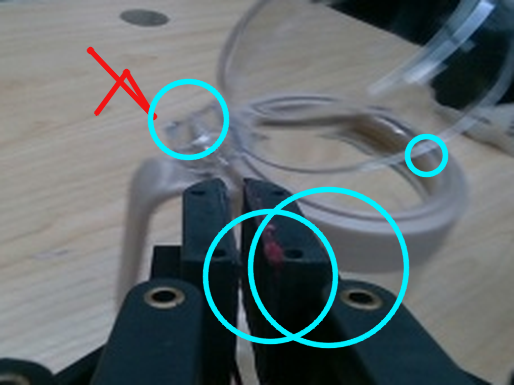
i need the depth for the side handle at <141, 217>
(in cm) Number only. 14.7
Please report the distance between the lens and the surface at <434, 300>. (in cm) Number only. 25.2
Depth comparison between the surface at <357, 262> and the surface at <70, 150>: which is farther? surface at <70, 150>
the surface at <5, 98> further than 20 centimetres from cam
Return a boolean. True
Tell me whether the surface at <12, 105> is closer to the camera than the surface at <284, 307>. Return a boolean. False
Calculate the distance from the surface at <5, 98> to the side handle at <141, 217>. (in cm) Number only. 23.3
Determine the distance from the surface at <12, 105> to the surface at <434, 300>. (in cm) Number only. 28.2
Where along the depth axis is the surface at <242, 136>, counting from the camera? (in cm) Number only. 15.1
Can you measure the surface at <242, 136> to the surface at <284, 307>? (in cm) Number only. 8.5
